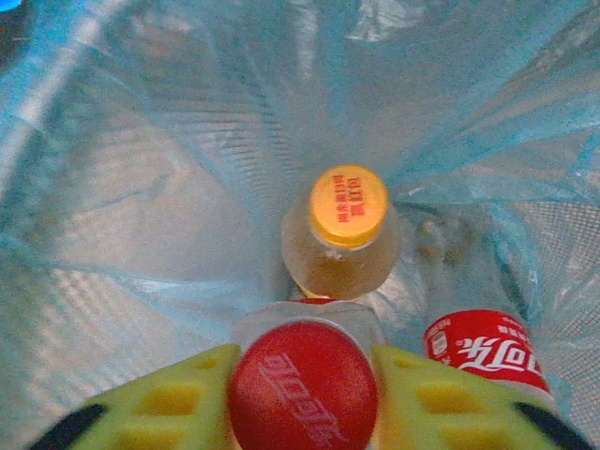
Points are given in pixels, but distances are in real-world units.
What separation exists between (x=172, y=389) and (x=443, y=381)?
0.053 m

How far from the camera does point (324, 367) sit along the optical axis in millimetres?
78

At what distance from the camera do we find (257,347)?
3.18 inches

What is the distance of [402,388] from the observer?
0.235ft

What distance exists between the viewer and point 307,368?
7.7 cm

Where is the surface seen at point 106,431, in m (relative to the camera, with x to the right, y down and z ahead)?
(-0.031, 0.032, 0.057)

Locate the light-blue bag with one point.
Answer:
[142,187]

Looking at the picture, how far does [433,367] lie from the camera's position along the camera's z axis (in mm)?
77

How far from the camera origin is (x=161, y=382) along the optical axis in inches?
2.79

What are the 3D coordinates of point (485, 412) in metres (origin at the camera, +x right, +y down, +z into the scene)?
(0.032, 0.032, 0.064)

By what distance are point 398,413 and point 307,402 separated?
0.018m

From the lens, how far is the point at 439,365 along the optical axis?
0.077m

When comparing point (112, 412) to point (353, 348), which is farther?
point (353, 348)

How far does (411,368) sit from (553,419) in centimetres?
2.6

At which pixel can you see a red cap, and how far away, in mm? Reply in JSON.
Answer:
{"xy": [302, 380], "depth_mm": 76}

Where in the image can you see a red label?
[483, 350]

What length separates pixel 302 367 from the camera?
7.7cm

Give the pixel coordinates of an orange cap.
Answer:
(347, 209)

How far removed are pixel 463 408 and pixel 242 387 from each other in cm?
4.4
